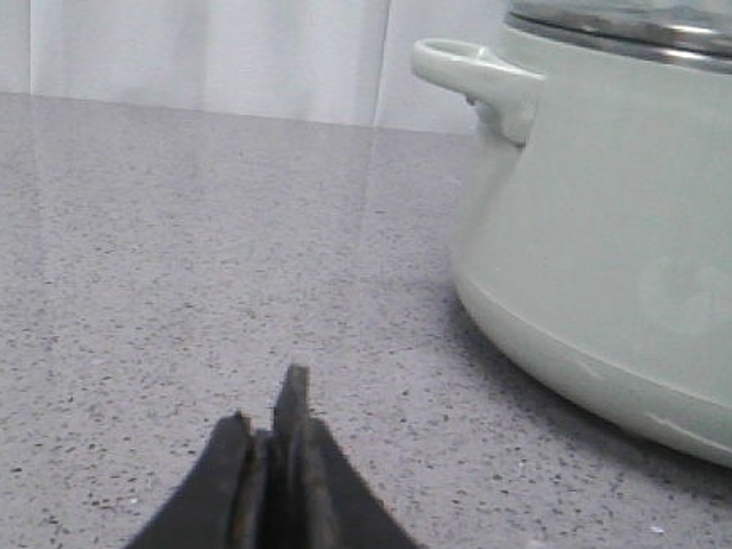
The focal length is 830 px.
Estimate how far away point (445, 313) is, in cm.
39.4
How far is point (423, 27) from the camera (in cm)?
73.1
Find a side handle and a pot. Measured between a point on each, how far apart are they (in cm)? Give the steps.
Side handle: pixel (460, 66), depth ≈ 29.3 cm
Pot: pixel (638, 235), depth ≈ 26.2 cm
Offset in the image plane ≈ 7.9 cm
Depth offset = 29.3 - 26.2 = 3.1 cm
Total distance = √(offset in the image plane² + depth offset²) = √(7.9² + 3.1²) = 8.5 cm
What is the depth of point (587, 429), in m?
0.30
